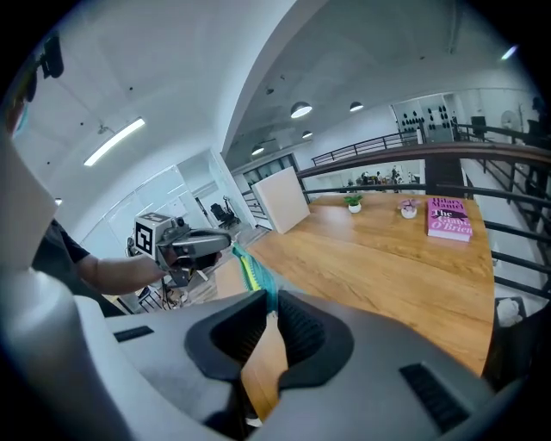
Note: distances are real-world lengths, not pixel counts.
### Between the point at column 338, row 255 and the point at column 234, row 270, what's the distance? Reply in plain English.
The 3D distance between the point at column 338, row 255 and the point at column 234, row 270 comes to 499 millimetres.

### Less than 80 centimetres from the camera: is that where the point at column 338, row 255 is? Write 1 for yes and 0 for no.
1

